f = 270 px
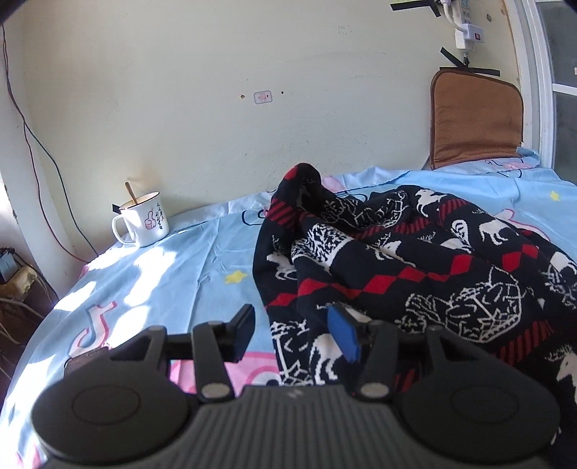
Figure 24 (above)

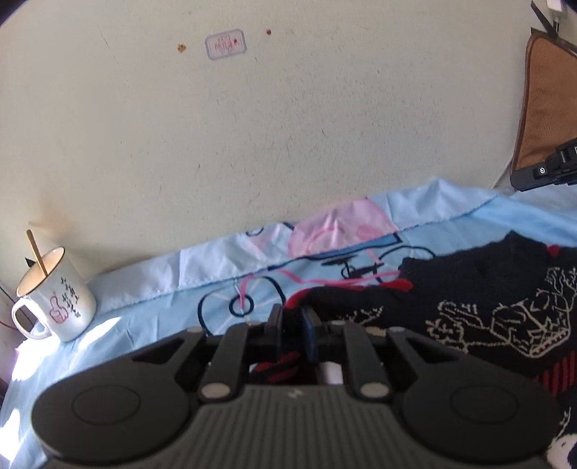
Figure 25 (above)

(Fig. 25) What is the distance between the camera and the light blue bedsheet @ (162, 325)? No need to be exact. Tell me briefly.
The depth of the light blue bedsheet @ (162, 325) is 22 cm.

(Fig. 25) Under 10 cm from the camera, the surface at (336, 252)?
Nope

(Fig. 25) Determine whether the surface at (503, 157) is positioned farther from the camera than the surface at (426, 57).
Yep

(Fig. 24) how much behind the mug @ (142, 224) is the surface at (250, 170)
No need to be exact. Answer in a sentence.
The extra depth of the surface at (250, 170) over the mug @ (142, 224) is 9 cm.

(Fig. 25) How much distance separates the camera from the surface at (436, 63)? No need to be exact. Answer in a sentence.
The distance from the camera to the surface at (436, 63) comes out to 21 cm.

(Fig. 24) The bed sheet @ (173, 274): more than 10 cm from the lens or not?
Yep

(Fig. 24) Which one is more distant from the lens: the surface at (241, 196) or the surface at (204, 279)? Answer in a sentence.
Out of the surface at (241, 196) and the surface at (204, 279), the one further from the camera is the surface at (241, 196).

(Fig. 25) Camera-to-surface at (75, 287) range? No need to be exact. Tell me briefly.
The camera depth at the surface at (75, 287) is 23 cm.

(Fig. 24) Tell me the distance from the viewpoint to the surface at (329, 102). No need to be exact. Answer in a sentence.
The surface at (329, 102) lies at roughly 49 cm from the camera.

